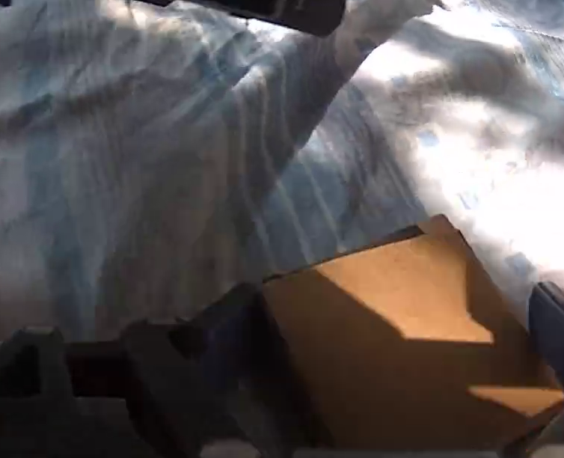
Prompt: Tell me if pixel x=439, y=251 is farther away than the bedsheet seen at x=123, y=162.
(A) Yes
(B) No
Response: B

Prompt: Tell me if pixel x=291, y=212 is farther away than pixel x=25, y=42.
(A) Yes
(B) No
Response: B

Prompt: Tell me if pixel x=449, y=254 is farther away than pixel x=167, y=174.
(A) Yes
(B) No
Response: B

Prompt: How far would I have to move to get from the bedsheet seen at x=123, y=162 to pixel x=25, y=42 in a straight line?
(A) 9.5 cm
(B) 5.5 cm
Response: A

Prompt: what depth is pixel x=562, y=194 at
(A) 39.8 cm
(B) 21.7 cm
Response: B

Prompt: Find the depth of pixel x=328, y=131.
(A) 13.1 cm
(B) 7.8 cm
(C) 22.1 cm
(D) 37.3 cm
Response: C

